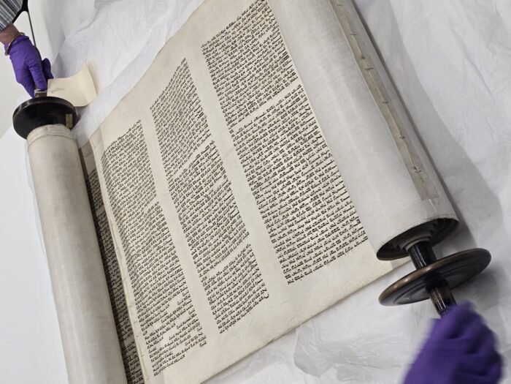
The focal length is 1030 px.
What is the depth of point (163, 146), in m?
2.004
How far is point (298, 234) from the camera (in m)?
1.702
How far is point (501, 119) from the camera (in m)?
1.554
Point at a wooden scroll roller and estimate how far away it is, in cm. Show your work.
Pixel: (431, 267)
Edges: (381, 293), (489, 252)
Apparent size = sqrt((489 - 381)^2 + (293 - 252)^2) = 116 px
True size ≈ 16.8 cm
Depth = focal length * true size / apparent size = 1030 * 16.8 / 116 = 149.2 cm
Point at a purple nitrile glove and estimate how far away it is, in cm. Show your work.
Pixel: (29, 65)
Edges: (16, 38), (41, 90)
Apparent size = sqrt((41 - 16)^2 + (90 - 38)^2) = 58 px
True size ≈ 13.2 cm
Depth = focal length * true size / apparent size = 1030 * 13.2 / 58 = 234.4 cm
